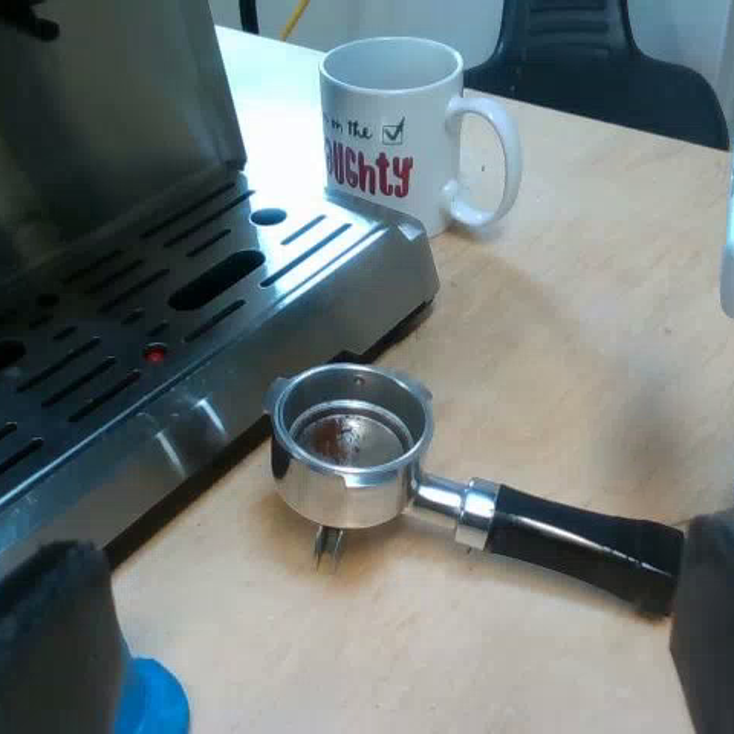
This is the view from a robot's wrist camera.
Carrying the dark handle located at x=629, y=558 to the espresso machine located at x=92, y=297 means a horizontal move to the left in the frame.
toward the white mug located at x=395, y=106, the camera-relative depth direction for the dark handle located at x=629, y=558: farther
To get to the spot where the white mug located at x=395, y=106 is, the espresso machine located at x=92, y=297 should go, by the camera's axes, 137 mm to the right, 109 mm up and 78 mm forward.
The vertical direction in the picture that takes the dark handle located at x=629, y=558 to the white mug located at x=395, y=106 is up.
